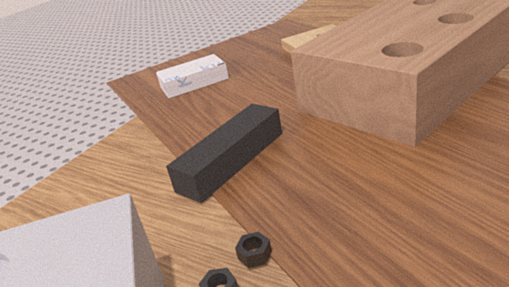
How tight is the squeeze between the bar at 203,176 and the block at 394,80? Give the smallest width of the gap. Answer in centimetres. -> 3.3
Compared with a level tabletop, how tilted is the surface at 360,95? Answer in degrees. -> 90
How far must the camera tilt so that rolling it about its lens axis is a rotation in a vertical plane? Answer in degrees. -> 31
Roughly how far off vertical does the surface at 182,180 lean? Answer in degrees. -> 0
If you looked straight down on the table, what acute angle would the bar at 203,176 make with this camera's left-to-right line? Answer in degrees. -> 52
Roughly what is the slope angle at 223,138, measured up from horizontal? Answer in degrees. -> 0
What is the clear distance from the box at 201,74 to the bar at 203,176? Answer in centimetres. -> 10.7
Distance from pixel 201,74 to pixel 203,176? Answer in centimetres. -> 17.7
